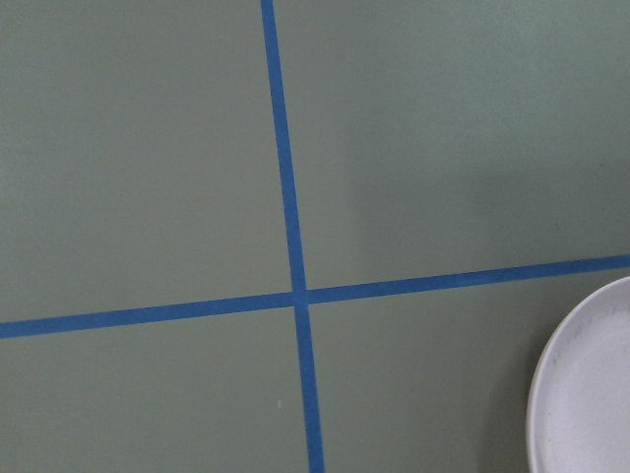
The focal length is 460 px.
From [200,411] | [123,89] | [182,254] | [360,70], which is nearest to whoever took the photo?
[200,411]

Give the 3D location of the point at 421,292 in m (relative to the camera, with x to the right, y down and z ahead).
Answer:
(0.077, 0.039, 0.334)

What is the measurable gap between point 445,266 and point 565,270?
0.097 metres

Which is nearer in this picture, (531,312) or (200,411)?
(200,411)

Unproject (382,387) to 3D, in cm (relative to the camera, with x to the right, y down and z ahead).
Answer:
(4.6, 10.2, 31.5)

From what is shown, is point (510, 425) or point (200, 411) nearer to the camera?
point (200, 411)

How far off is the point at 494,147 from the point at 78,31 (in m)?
0.336

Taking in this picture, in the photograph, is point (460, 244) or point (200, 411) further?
point (460, 244)

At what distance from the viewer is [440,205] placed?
0.351 m

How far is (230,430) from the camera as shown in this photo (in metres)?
0.297

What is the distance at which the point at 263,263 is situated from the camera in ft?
1.064

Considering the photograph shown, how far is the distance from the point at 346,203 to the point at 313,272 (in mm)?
58

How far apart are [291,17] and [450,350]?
288mm

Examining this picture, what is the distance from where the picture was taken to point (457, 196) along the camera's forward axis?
35.4cm

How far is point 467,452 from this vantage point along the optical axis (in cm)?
31.3

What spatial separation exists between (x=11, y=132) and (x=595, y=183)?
1.465 feet

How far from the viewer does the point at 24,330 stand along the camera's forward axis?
0.970 feet

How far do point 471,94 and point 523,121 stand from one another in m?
0.049

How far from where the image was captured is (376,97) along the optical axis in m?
0.365

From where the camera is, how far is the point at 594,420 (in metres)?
0.325

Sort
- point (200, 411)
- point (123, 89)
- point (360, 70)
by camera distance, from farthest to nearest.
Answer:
1. point (360, 70)
2. point (123, 89)
3. point (200, 411)

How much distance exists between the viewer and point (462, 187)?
1.169ft

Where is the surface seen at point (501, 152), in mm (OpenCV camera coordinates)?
(149, -70, 367)
